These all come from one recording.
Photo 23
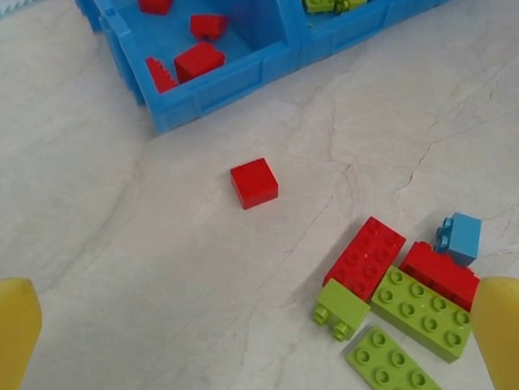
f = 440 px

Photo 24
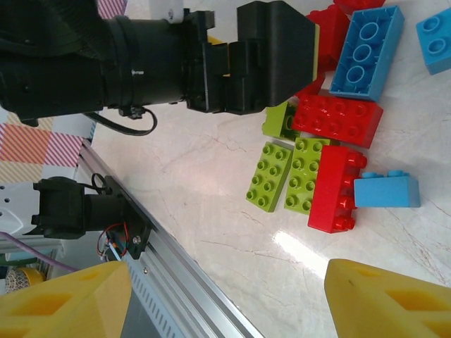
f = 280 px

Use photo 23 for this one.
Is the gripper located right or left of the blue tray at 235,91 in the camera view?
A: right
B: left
A

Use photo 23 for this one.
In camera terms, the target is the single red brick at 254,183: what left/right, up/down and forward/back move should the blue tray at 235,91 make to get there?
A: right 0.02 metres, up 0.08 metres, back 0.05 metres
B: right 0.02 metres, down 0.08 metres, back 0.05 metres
B

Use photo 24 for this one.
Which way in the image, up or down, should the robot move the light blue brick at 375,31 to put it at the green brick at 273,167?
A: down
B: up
A

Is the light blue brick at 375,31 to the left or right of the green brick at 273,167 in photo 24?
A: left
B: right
B

